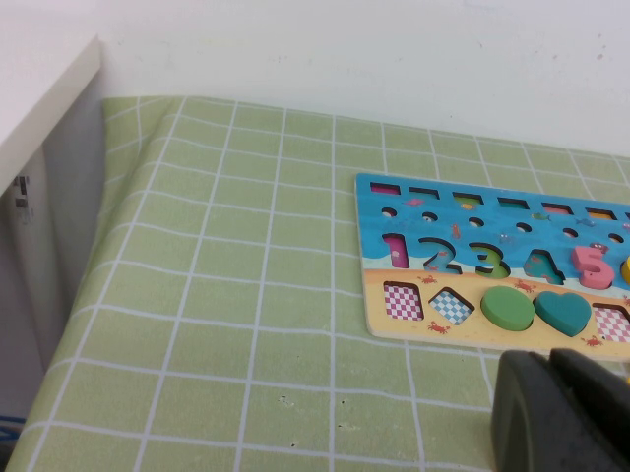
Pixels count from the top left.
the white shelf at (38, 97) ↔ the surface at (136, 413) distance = 29 cm
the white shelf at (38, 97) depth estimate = 47 cm
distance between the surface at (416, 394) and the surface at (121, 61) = 43 cm
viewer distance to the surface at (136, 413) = 31 cm
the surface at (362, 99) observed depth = 60 cm
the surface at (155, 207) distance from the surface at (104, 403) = 17 cm
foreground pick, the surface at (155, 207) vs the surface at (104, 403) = The surface at (104, 403)
